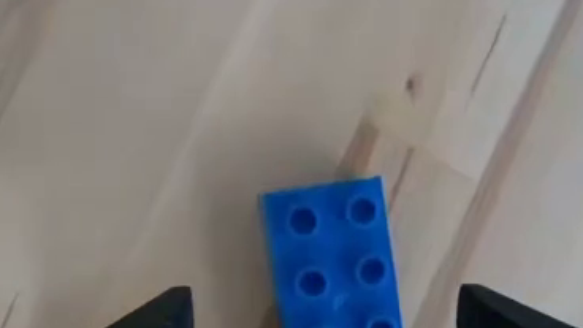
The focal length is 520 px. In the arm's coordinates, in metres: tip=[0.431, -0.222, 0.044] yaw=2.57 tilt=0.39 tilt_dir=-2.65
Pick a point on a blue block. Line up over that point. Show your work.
Blue block: pixel (327, 219)
Going straight down, the gripper lands at: (300, 286)
Gap right in the image ≈ 0.008 m
Gap up in the image ≈ 0.018 m
Image right, in the arm's axes = (cos(yaw), sin(yaw)) = (cos(2.57), sin(2.57)) = (-0.841, 0.541)
Image up, in the arm's axes = (-sin(yaw), cos(yaw)) = (-0.541, -0.841)
Move = gap right * image right + gap up * image up = 0.008 * (-0.841, 0.541) + 0.018 * (-0.541, -0.841) = (-0.016, -0.011) m
Target = tip + move = (0.431, -0.222) + (-0.016, -0.011) = (0.415, -0.233) m
Distance to move = sqrt((-0.016)^2 + (-0.011)^2) = 0.019 m
Lined up already (within 0.02 m)? 0.019 < 0.02, so yes
